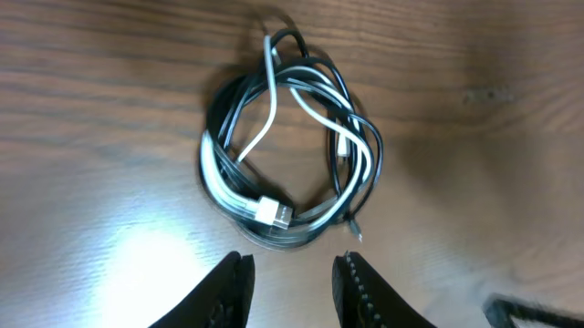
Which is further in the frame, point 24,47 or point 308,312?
point 308,312

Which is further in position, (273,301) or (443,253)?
(443,253)

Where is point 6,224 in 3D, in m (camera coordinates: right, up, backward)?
(-0.154, -0.032, -0.157)

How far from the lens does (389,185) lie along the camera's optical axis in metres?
0.270

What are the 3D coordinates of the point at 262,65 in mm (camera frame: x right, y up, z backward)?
(-21, 64, -191)

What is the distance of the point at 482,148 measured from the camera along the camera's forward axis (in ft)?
1.043

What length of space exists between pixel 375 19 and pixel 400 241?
20.3 centimetres

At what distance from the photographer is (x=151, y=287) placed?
0.645ft

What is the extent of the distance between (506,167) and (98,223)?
15.90 inches

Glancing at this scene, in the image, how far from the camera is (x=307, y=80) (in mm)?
201

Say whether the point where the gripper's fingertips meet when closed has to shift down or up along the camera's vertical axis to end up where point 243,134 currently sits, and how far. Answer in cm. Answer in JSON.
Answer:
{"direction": "up", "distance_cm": 5.4}

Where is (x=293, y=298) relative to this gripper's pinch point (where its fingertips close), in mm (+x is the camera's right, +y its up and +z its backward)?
(0, -79, -154)

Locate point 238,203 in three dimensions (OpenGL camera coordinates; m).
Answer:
(-0.035, -0.025, -0.187)

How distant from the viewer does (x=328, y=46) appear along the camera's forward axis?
0.217m

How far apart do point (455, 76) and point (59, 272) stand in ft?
1.125

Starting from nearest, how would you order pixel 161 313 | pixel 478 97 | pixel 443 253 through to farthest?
pixel 161 313, pixel 478 97, pixel 443 253

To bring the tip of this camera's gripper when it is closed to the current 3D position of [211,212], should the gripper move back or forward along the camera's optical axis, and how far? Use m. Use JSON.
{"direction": "forward", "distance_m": 0.109}

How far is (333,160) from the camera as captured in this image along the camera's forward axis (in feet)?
0.768

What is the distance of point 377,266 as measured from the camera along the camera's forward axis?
0.284 meters

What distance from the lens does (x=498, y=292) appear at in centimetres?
39.3

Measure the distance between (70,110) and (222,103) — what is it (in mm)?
81

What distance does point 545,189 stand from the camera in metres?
0.391

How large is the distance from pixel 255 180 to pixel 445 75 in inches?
7.97

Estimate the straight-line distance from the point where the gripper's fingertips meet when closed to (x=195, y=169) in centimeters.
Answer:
12.1

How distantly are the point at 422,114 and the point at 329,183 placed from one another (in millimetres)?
111

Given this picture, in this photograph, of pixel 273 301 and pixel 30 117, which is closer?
pixel 30 117

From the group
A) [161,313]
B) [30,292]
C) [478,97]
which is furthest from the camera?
[478,97]
